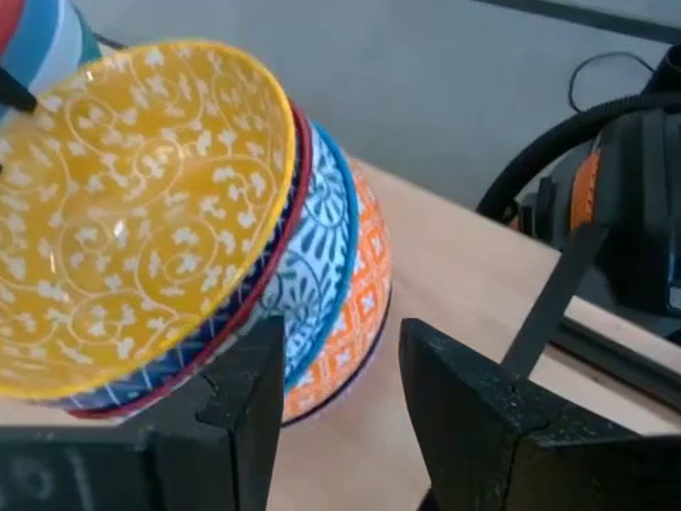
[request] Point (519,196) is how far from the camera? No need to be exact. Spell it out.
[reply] one hundred five centimetres
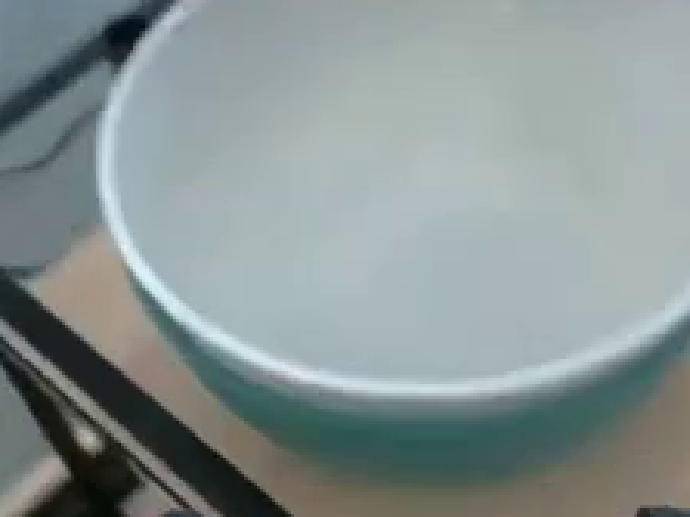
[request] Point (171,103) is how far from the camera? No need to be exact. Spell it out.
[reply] twenty-six centimetres
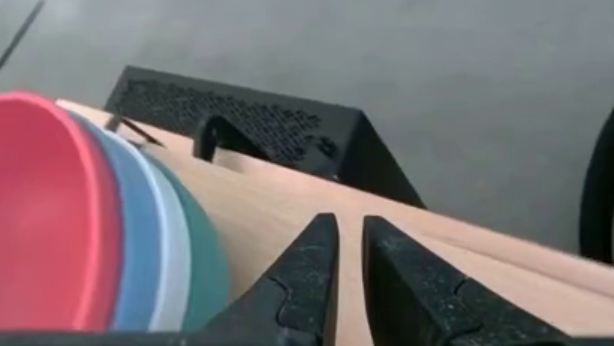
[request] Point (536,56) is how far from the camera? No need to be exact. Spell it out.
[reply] one hundred thirty-one centimetres
